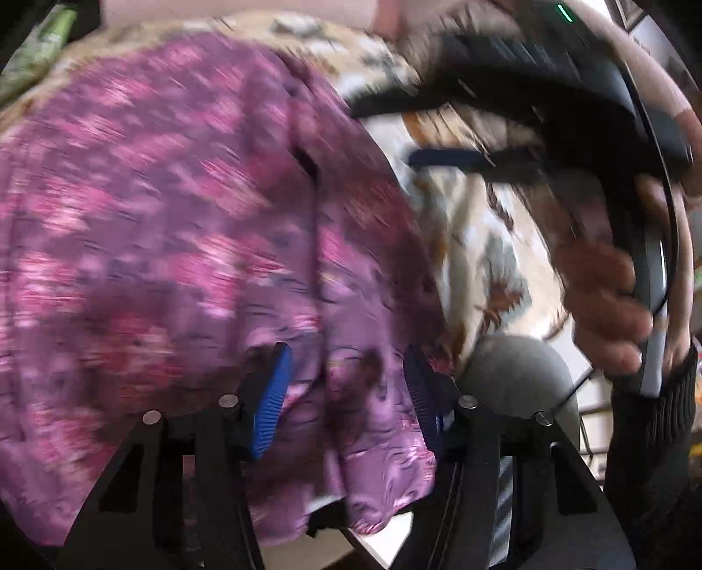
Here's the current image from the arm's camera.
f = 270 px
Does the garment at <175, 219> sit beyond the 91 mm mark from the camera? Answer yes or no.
yes

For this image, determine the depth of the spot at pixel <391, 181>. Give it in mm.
212 mm

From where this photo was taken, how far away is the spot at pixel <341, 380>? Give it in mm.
126 mm

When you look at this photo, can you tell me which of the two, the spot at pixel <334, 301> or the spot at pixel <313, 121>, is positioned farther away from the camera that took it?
the spot at pixel <313, 121>

